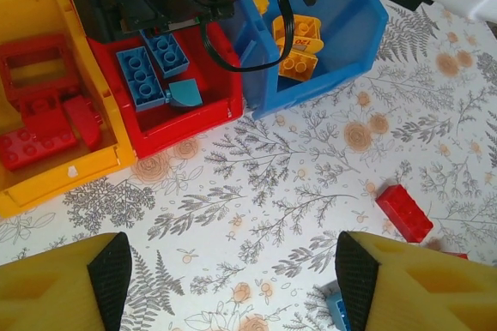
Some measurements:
Q1. What does the loose red brick measure across (mm)?
A1. 36

Q2. What distance is there between the loose red brick at (404, 213) and the worktop at (293, 167) (mm)?
A2. 142

Q3. Tell me how far into the scene the loose red brick sits, measured from the camera. In mm, please.
A3. 390

Q4. How far does the camera sit from the worktop (mm)?
A4. 392

